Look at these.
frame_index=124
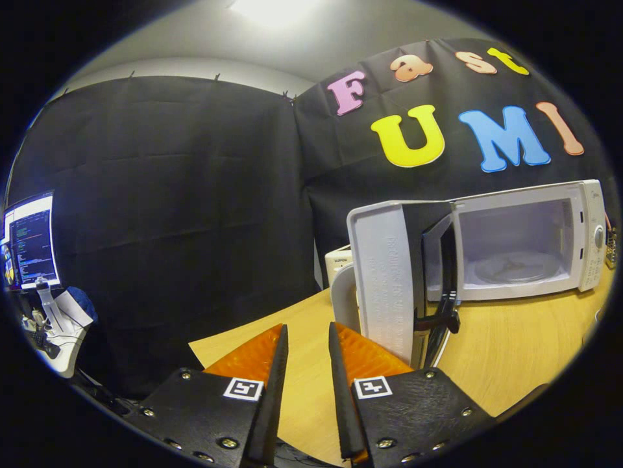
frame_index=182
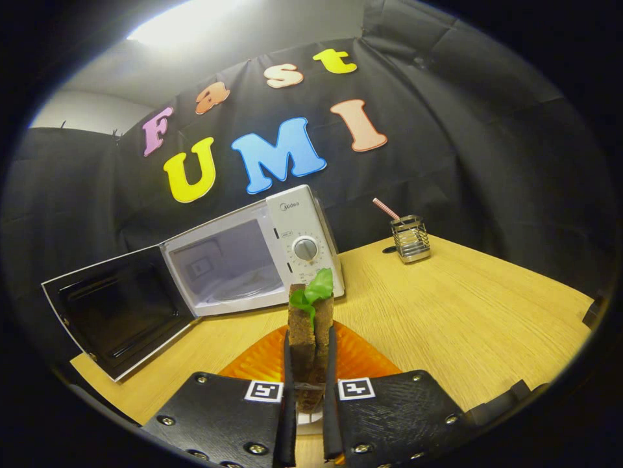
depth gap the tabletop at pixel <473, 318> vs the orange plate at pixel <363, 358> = 0.09m
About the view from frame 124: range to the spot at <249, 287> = 0.89m
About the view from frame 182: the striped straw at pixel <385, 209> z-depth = 0.55m
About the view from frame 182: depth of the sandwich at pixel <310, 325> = 0.11m
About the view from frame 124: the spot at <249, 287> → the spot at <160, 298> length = 0.40m
